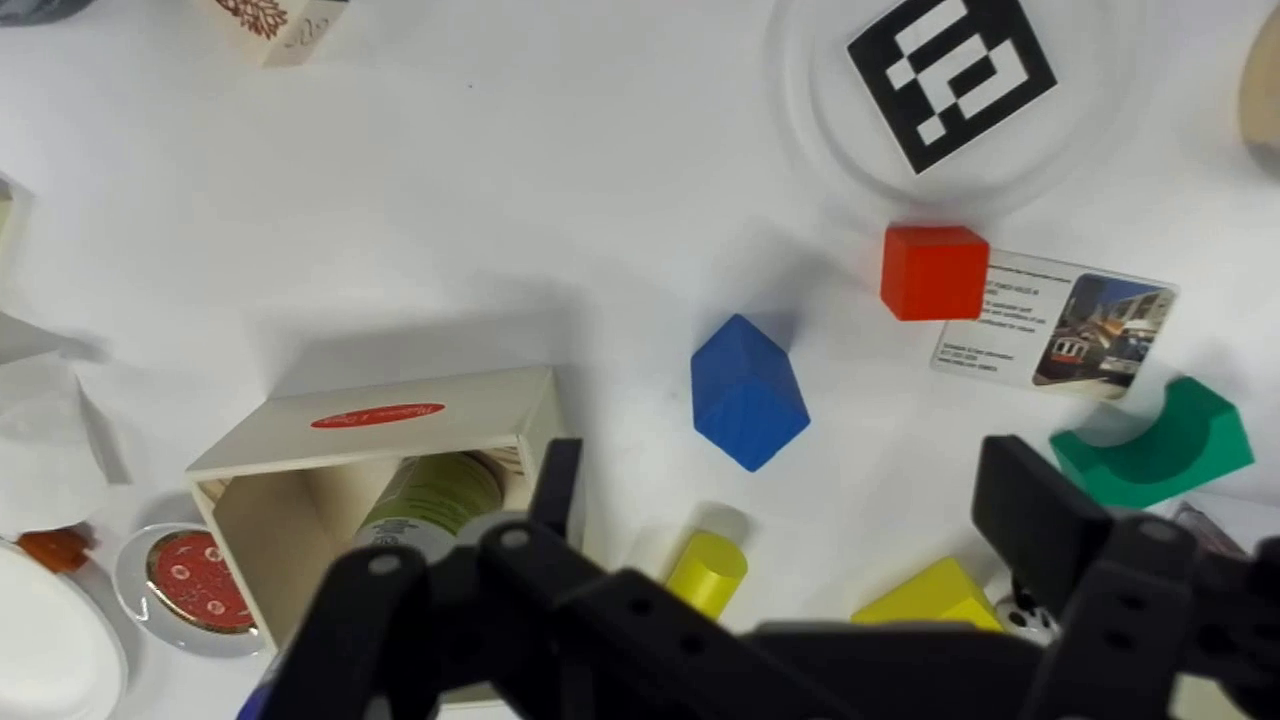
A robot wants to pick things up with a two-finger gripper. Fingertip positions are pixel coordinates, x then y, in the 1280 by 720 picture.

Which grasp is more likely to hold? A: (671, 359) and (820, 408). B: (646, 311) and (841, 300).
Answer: A

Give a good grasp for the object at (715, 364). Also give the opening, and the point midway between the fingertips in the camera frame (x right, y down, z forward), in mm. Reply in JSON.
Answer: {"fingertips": [[684, 323], [799, 448]], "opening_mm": 72, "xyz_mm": [38, 9, 287]}

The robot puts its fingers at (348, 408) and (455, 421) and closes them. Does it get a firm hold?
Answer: No

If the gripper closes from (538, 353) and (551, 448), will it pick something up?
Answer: No

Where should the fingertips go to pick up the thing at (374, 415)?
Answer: [[312, 380], [342, 468]]

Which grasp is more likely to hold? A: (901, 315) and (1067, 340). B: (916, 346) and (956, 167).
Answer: B

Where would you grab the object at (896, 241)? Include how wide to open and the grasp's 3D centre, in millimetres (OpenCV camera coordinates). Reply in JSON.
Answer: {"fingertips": [[856, 267], [993, 259]], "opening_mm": 52, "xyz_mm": [108, -40, 285]}

